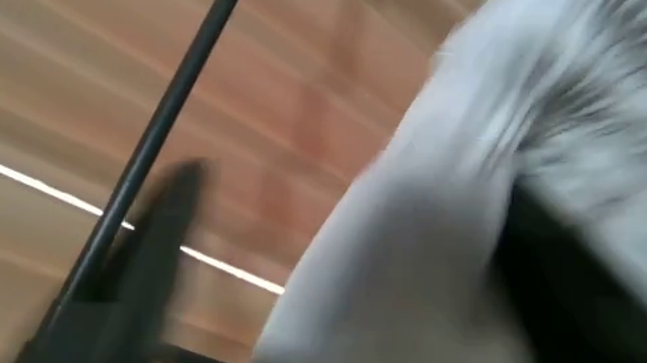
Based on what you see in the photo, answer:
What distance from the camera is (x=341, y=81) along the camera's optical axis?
0.868 metres

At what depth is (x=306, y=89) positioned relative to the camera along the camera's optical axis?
0.829 m

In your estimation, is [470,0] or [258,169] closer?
[258,169]

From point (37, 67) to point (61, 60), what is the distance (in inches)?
1.34

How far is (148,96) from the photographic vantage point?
0.691 metres

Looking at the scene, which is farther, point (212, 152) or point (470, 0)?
point (470, 0)

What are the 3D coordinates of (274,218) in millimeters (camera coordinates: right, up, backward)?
(-91, -68, -791)

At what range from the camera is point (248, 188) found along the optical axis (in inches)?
30.21

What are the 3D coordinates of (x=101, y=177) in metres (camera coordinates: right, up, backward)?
(-0.346, 0.006, -0.655)

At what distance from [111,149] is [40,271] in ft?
0.691

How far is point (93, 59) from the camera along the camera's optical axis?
2.142ft

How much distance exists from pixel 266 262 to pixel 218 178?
6.92 inches

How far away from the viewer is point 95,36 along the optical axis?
65.6 centimetres

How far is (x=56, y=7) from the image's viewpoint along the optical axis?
63.1cm

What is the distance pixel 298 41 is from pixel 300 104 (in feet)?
0.395

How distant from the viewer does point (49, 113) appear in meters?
0.624

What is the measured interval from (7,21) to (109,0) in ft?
0.484

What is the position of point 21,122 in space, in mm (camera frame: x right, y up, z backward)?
(-442, 86, -607)

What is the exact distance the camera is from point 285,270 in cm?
80.1

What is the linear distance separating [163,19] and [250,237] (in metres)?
0.399

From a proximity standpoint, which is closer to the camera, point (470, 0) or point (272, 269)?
point (272, 269)
